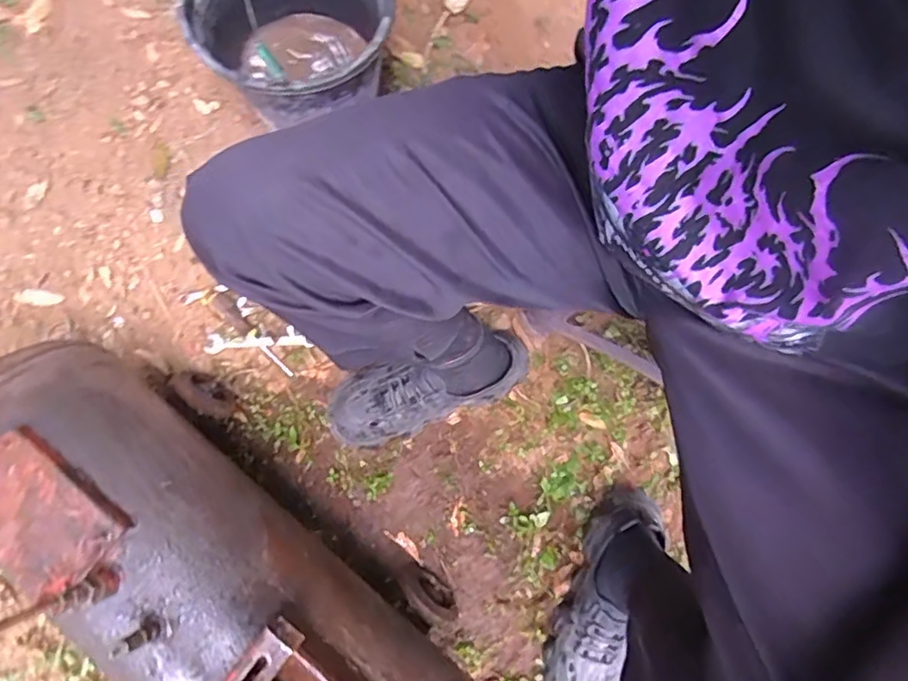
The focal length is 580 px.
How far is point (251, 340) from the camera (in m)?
0.909
